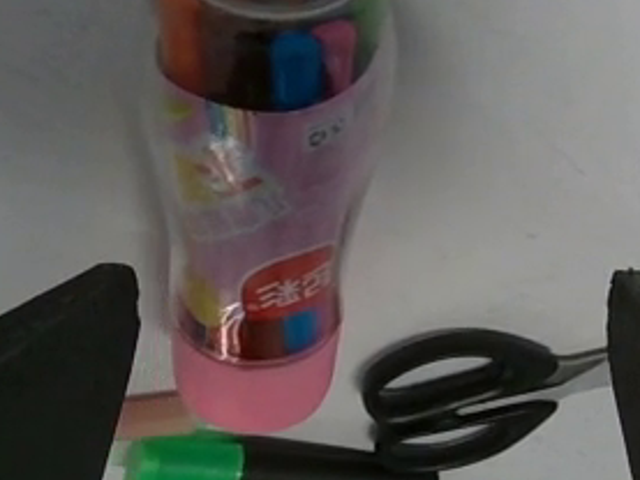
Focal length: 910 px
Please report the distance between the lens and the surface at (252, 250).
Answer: 18.8 centimetres
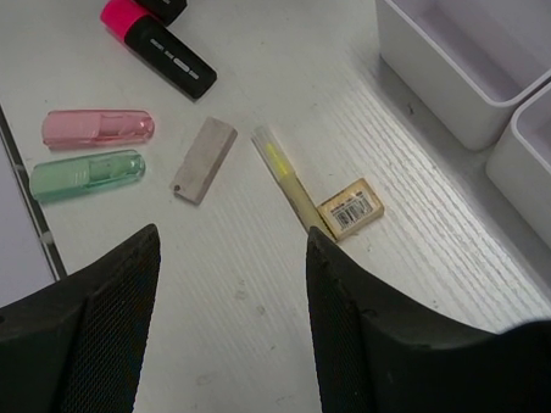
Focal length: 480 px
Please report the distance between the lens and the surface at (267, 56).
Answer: 31.9 centimetres
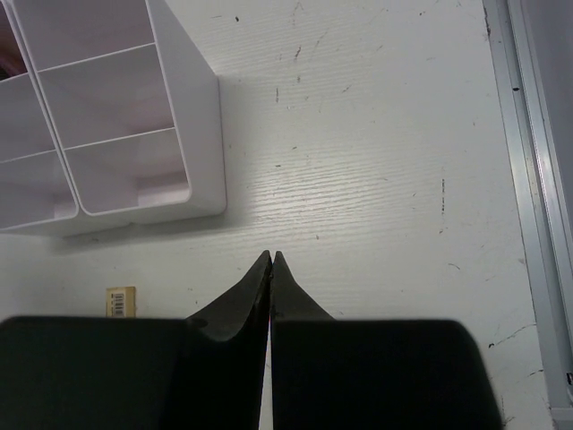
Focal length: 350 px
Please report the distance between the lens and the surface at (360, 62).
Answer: 31.5 centimetres
